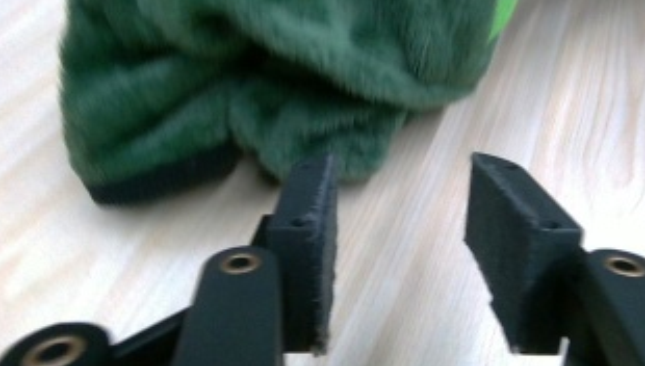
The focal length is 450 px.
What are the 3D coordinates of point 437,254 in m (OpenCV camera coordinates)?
(0.041, 0.025, 0.156)

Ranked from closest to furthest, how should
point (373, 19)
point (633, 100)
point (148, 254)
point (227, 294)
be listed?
point (227, 294), point (373, 19), point (148, 254), point (633, 100)

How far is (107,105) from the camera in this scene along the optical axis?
15.5 cm

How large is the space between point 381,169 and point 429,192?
21 mm

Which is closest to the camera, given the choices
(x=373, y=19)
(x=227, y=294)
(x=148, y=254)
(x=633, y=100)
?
(x=227, y=294)

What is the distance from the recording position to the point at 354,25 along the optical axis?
0.14 m

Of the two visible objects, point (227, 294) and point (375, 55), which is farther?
point (375, 55)

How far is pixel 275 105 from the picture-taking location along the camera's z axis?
0.519ft

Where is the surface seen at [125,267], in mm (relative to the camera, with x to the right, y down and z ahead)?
(-66, 28, 160)

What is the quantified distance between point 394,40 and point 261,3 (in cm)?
4.3

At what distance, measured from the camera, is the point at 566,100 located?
0.20m

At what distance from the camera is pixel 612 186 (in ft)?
0.55

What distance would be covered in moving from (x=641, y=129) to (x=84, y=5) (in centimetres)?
22.1

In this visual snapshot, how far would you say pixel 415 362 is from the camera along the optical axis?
5.39 inches

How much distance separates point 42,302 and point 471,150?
0.16 m

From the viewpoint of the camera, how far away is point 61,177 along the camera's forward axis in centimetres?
18.3

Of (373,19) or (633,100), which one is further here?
(633,100)

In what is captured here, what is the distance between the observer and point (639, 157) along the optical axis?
0.577 feet

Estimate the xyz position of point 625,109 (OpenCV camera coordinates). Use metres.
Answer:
(0.137, -0.033, 0.191)

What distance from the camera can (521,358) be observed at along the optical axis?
13.6 centimetres

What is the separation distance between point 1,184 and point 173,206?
0.07 metres

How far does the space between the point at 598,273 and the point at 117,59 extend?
153 millimetres

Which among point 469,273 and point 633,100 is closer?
point 469,273
